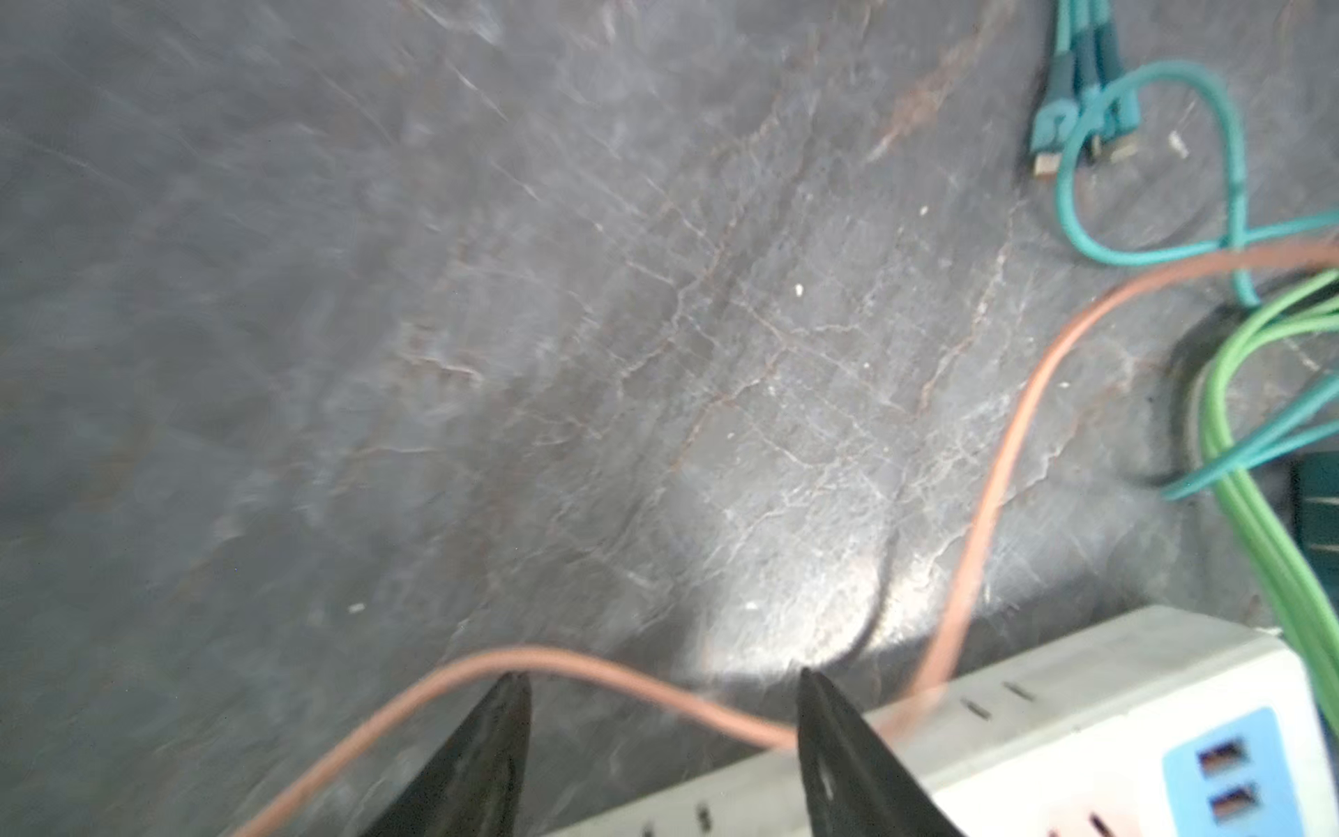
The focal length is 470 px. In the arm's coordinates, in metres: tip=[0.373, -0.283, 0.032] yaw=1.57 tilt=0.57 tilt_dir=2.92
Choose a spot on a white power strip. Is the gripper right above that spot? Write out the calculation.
White power strip: at (1146, 727)
Where the gripper would land: (646, 647)
Offset right in the picture ≈ 0.118 m
Offset up in the picture ≈ -0.016 m
Picture right, in the arm's axes = (cos(yaw), sin(yaw)) = (cos(1.57), sin(1.57)) = (0.001, 1.000)
Picture up, in the arm's axes = (-sin(yaw), cos(yaw)) = (-1.000, 0.001)
Move = offset right · picture right + offset up · picture up = 0.118 · (0.001, 1.000) + (-0.016) · (-1.000, 0.001) = (0.016, 0.118) m
New position = tip + move = (0.373, -0.283) + (0.016, 0.118) = (0.389, -0.165) m
Length of the move = √(0.016² + 0.118²) = 0.119 m
Lined up (within 0.02 m)? 0.119 ≥ 0.02, so no
